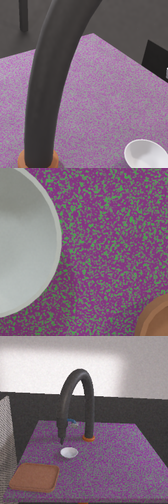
<question>Compute the depth of the spot at x=61, y=254 in camera coordinates.
1) 19 inches
2) 4 inches
3) 9 inches</question>
<answer>3</answer>
<question>what's the real distance the spot at x=124, y=280 to the spot at x=21, y=245
1) 3 inches
2) 5 inches
3) 1 inch
4) 2 inches</question>
<answer>1</answer>
<question>How far from the camera would you say the spot at x=128, y=287 is?
1) 17 inches
2) 9 inches
3) 64 inches
4) 33 inches</question>
<answer>2</answer>
<question>What depth does the camera see the spot at x=162, y=213 at?
1) 9 inches
2) 5 inches</question>
<answer>1</answer>
<question>Please report the distance between the lens and the spot at x=124, y=280.
1) 92 inches
2) 42 inches
3) 19 inches
4) 9 inches</question>
<answer>4</answer>
<question>How far off is the spot at x=18, y=296 from whoever took this picture?
1) 5 inches
2) 8 inches</question>
<answer>2</answer>
<question>Can you estimate how far the spot at x=61, y=254 is from the spot at x=128, y=287?
1) 2 inches
2) 1 inch</question>
<answer>1</answer>
